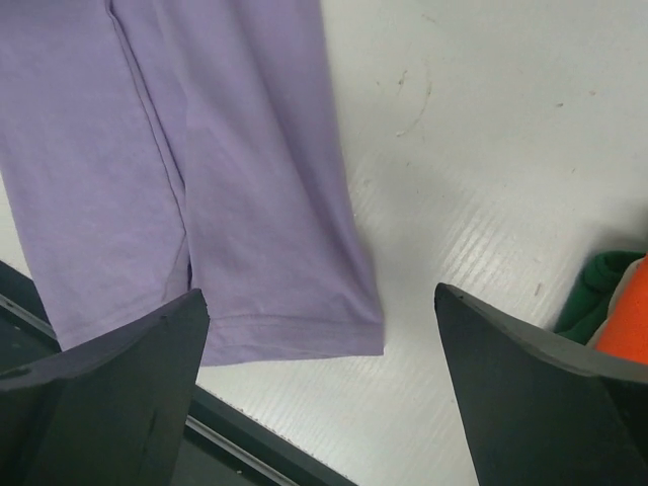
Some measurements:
Would a person carrying the fabric at (583, 313) over to the lilac cloth at (169, 142) have to move it toward the right or the left side of the photo? left
From the fabric at (583, 313), is the lilac cloth at (169, 142) down or up in the frame? up
